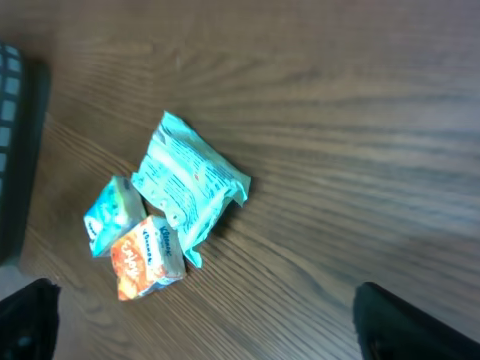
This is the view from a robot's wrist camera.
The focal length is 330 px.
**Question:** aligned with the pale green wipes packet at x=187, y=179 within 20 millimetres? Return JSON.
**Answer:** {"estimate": false}

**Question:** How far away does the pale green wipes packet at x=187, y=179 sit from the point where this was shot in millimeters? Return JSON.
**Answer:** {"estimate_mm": 245}

